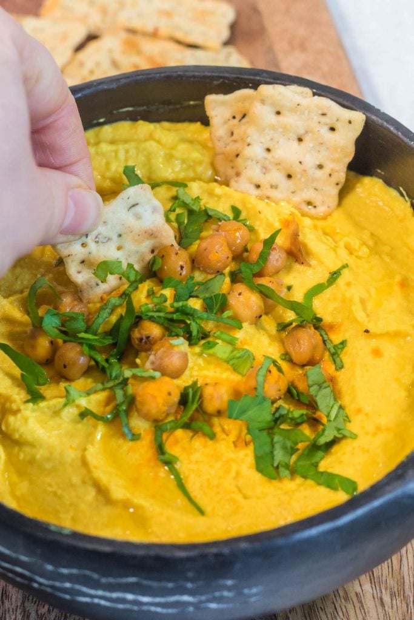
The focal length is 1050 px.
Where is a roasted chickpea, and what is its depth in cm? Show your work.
Pixel: (155, 398)
Endpoints: (134, 401), (179, 396)
Size in pixels = √((179 - 134)² + (401 - 396)²) = 45 px
Real size ≈ 1.1 cm
Depth = focal length × real size / size in pixels = 1050 × 1.1 / 45 = 25.7 cm
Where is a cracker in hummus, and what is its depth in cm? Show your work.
Pixel: (296, 149)
Endpoints: (284, 200), (309, 98)
Size in pixels = √((309 - 284)² + (200 - 98)²) = 105 px
Real size ≈ 3.1 cm
Depth = focal length × real size / size in pixels = 1050 × 3.1 / 105 = 31.0 cm
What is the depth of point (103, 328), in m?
0.28
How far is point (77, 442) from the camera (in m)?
0.25
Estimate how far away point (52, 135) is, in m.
0.27
